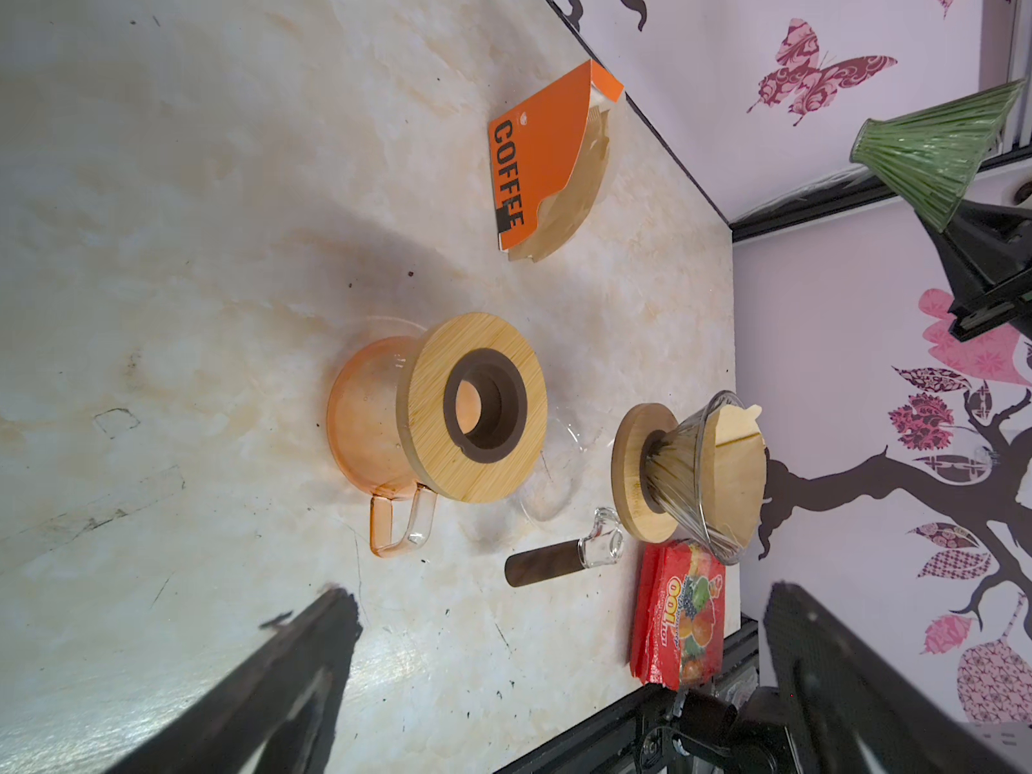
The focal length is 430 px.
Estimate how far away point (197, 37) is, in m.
0.240
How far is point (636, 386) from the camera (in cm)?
55.8
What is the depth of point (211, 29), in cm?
24.5
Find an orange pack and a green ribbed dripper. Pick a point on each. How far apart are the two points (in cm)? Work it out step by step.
Orange pack: pixel (549, 138), depth: about 35.3 cm
Green ribbed dripper: pixel (923, 151), depth: about 30.9 cm
Gap across the image: about 27.1 cm
Depth gap = 35.3 - 30.9 = 4.4 cm
Straight-line distance = sqrt(gap across the image^2 + depth gap^2) = sqrt(27.1^2 + 4.4^2) = 27.5 cm
